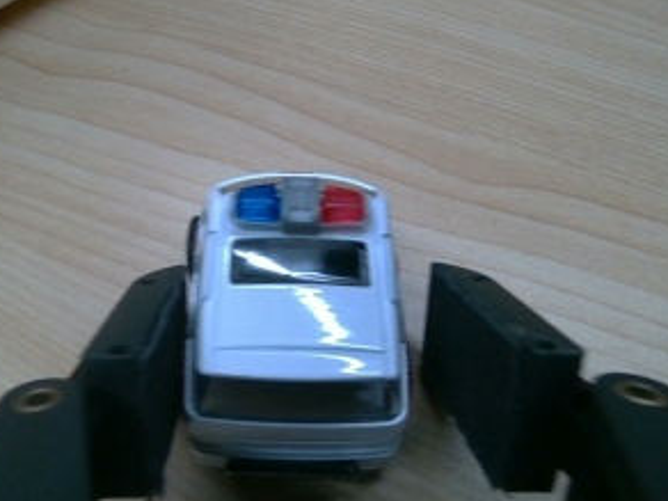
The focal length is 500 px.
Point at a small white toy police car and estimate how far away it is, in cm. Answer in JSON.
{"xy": [296, 396], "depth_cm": 7.5}
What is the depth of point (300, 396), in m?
0.075
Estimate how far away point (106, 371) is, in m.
0.063
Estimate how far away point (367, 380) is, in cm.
7.3
